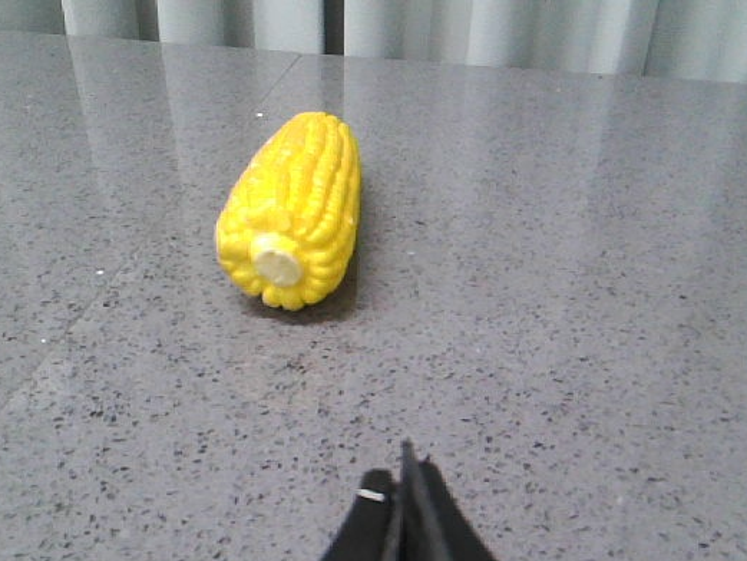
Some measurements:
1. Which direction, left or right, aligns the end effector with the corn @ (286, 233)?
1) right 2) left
2
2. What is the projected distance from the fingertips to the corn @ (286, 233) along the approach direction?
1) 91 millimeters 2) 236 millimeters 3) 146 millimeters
3
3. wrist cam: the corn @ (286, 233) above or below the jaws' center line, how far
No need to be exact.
15 millimeters up
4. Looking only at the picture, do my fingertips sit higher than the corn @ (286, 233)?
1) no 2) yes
1
